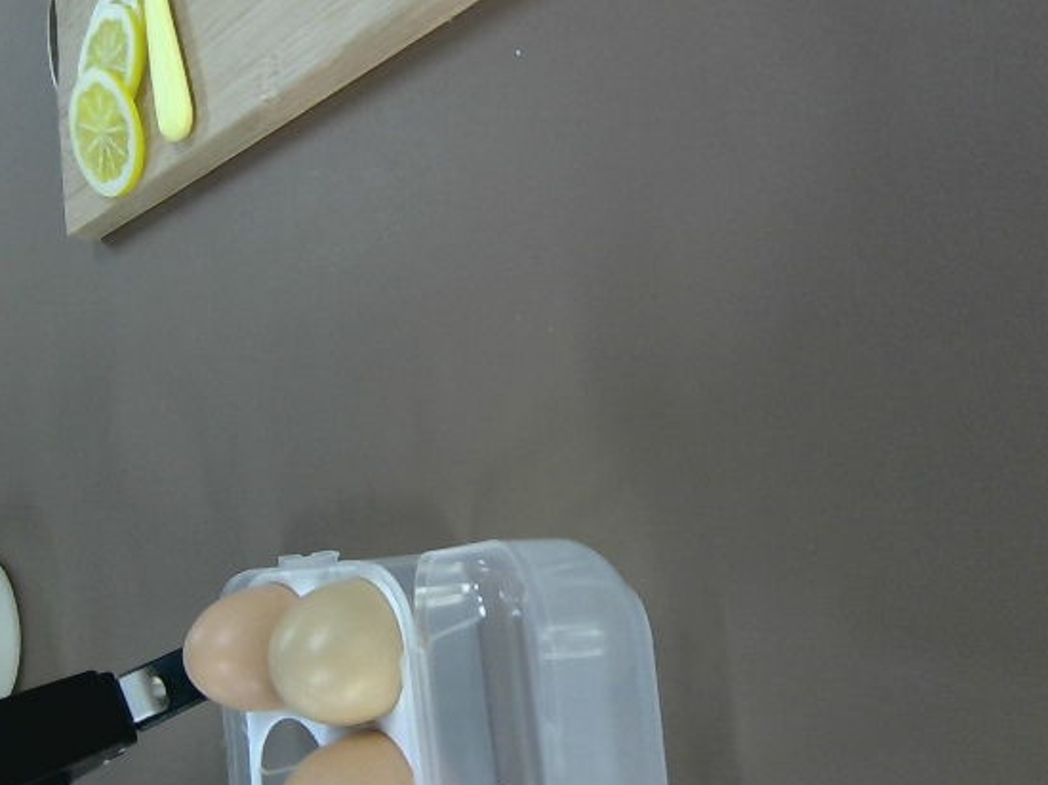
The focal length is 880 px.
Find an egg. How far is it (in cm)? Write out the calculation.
Position in the image: (336, 648)
Edges: (336, 582), (336, 724)
Span in pixels = 724 - 582 = 142 px
Physical span ~ 3.8 cm
Distance from the camera = focal length * physical span / span in pixels = 880 * 3.8 / 142 = 23.5 cm
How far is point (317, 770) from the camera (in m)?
0.24
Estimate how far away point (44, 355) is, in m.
0.52
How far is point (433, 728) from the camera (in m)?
0.22
